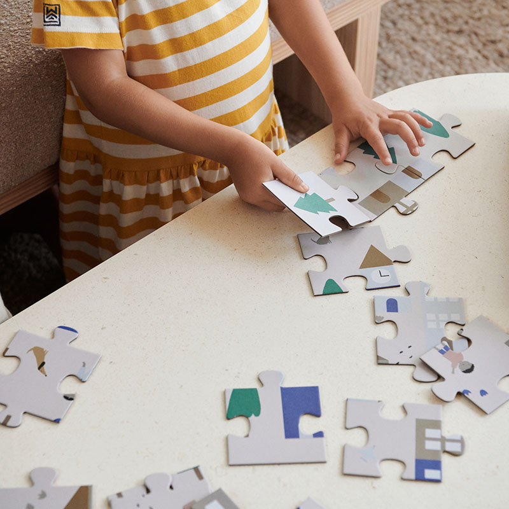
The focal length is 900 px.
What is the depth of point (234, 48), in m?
1.041
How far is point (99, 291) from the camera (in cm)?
85.9
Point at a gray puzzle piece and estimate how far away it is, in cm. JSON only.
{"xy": [399, 440], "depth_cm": 75.5}
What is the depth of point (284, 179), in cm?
91.5
